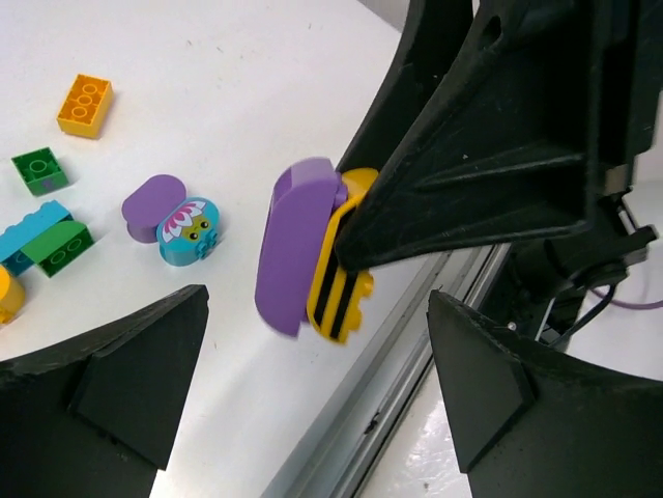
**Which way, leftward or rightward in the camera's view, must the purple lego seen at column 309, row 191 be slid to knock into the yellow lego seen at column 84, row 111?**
Leftward

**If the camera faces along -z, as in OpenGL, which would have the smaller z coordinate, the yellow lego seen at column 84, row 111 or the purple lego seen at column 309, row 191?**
The yellow lego

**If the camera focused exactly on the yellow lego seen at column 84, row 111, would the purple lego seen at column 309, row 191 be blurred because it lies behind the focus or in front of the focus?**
In front of the focus

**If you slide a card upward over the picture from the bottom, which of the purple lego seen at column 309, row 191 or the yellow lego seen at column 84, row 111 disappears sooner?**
The purple lego

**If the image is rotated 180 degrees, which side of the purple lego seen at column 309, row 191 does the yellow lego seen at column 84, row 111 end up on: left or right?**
Right

